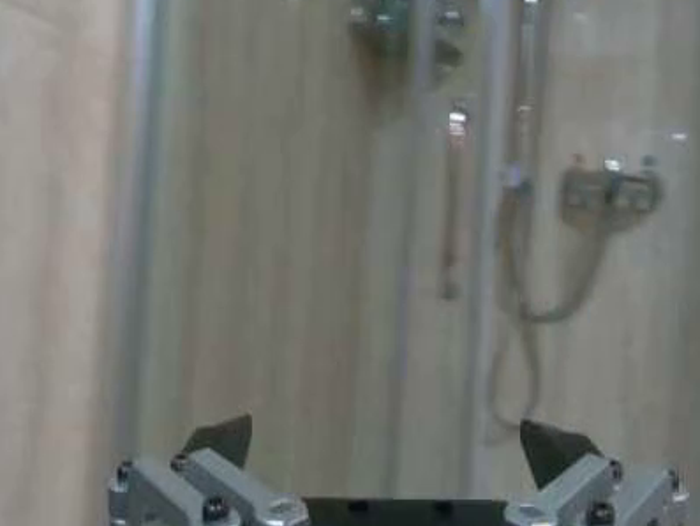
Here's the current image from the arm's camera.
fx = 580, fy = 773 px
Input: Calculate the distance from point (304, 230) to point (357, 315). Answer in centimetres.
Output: about 38.8 cm
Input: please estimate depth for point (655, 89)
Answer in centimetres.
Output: about 125.8 cm
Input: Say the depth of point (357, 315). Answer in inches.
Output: about 58.8 in
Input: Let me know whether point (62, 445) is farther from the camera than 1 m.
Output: no
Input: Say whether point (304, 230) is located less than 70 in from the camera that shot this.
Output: yes
